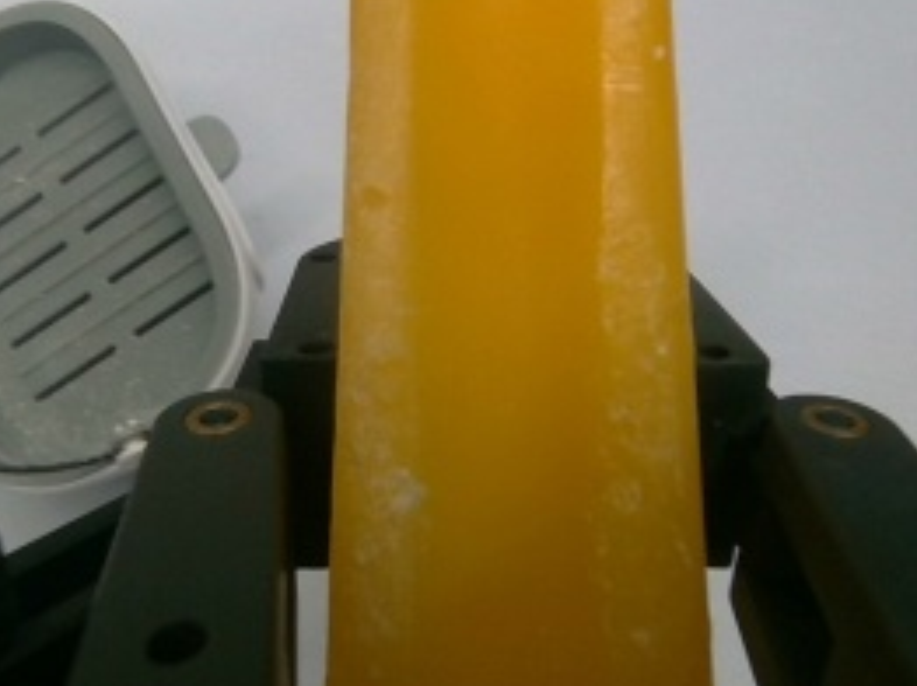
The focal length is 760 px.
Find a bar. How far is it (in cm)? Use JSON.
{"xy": [516, 320], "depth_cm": 7.4}
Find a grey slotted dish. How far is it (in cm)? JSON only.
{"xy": [22, 243], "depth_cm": 20.2}
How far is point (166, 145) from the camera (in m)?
0.19
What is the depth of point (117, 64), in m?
0.20
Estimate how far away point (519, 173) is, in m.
0.08
